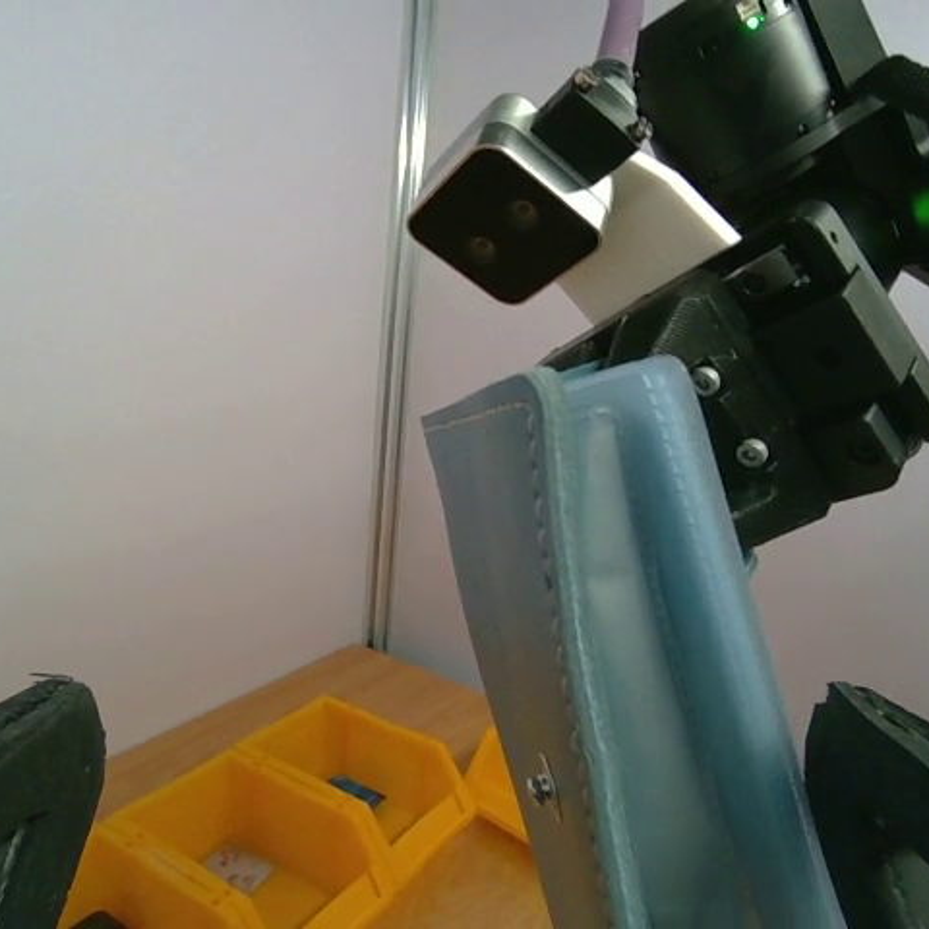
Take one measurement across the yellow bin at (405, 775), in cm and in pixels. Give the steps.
Actual size ~ 18.0 cm
Opposite edges: (300, 711), (450, 837)
Size in pixels = sqrt((450 - 300)**2 + (837 - 711)**2) = 196 px
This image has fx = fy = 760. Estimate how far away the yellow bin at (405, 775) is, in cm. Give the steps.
Distance = focal length * actual size / size in pixels = 760 * 18.0 / 196 = 69.8 cm
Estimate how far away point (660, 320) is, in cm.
17.7
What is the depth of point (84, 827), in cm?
9.2
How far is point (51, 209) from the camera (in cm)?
60.5
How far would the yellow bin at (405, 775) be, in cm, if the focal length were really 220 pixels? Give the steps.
Distance = focal length * actual size / size in pixels = 220 * 18.0 / 196 = 20.2 cm
